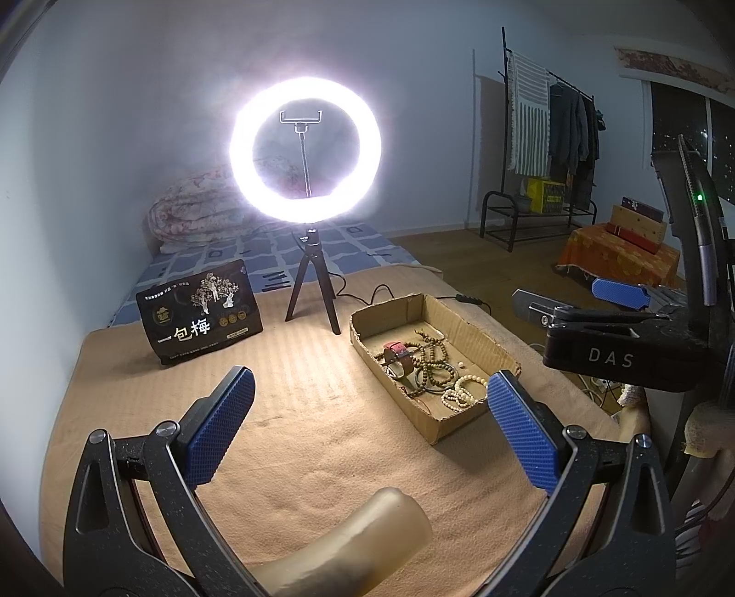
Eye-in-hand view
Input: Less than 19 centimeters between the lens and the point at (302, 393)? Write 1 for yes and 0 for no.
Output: 0
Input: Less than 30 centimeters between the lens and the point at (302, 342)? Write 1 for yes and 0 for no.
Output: 0
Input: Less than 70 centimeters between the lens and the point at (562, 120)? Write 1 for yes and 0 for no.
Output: 0
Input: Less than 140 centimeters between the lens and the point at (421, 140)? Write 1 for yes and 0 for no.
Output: 0
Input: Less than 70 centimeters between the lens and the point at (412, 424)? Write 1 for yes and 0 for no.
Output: 1
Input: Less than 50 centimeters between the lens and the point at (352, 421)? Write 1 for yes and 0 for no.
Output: 1
